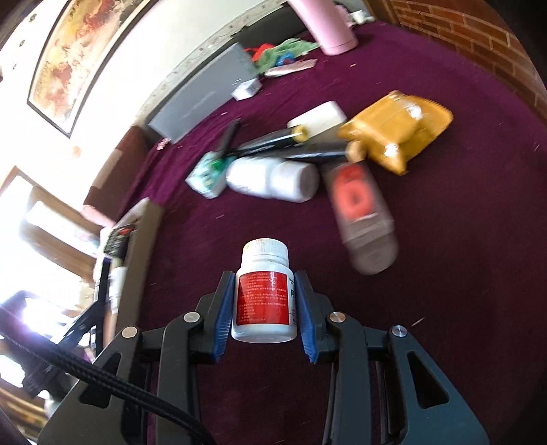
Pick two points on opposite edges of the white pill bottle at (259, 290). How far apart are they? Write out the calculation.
Real size ~ 3.1 cm
Endpoints: (235, 290), (294, 290)
Size in the image = 294 - 235 = 59 px
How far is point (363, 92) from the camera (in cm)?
18.2
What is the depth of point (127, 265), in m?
0.26
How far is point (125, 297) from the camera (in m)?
0.24
